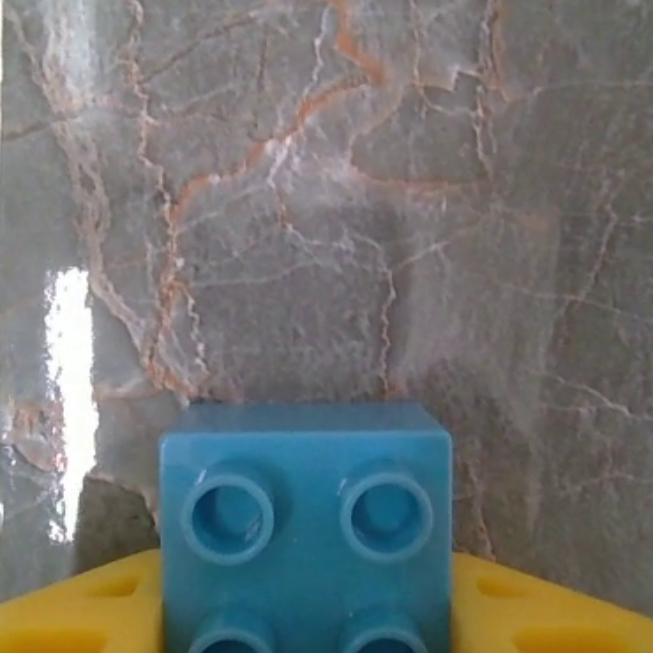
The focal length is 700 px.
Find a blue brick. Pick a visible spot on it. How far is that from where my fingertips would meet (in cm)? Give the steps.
Where the fingertips would meet: at (307, 586), depth ~ 9.4 cm
Blue brick: at (304, 514), depth ~ 7.5 cm
Forward = object depth - fingertip depth = 7.5 - 9.4 = -1.9 cm
Right of the fingertips ~ -0.1 cm
Down from the fingertips ~ -1.5 cm
Distance = sqrt(forward**2 + right**2 + down**2) = sqrt((-1.9)**2 + (-0.1)**2 + (-1.5)**2) = 2.4 cm
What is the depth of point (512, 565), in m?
0.10
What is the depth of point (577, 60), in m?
0.09
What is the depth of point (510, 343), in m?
0.09
